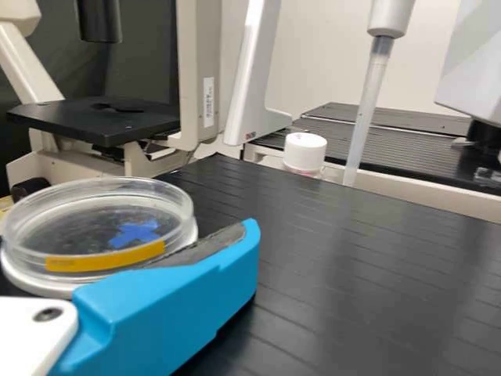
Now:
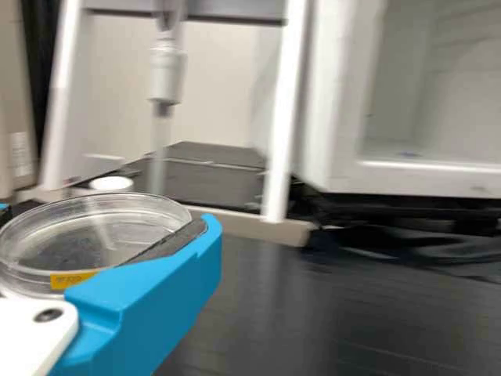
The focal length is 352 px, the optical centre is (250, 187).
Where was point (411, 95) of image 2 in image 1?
out of view
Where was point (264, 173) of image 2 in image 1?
[458, 140]
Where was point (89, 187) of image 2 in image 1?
[268, 145]
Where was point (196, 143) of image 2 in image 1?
[345, 104]
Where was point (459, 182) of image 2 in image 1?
out of view
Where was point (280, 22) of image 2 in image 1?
out of view
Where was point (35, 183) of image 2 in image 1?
[217, 137]
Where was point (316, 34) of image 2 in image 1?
out of view
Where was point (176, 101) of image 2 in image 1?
[403, 34]
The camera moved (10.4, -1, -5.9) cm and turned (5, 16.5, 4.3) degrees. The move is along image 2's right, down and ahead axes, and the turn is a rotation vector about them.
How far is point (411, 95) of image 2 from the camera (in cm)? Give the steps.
Match in image 1: out of view, so can't triangulate
Estimated depth ≈ 63.6 cm
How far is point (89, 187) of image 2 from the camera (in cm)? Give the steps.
Match in image 1: (268, 145)
Lens distortion: small
Without the rotation = (268, 145) rotated by (-5, -16.5, -4.3) degrees = (163, 178)
Parallax in x = 163 − 89 = 74 px
Pixels from centre = 163 − 250 = -87 px
Depth = (focal length × move right − pixels from centre × move ahead) / parallax = (352 × 10.4 − (-87) × (-5.9)) / 74 = (3660.8 − 513.3) / 74 = 3147.5 / 74 = 42.5 cm
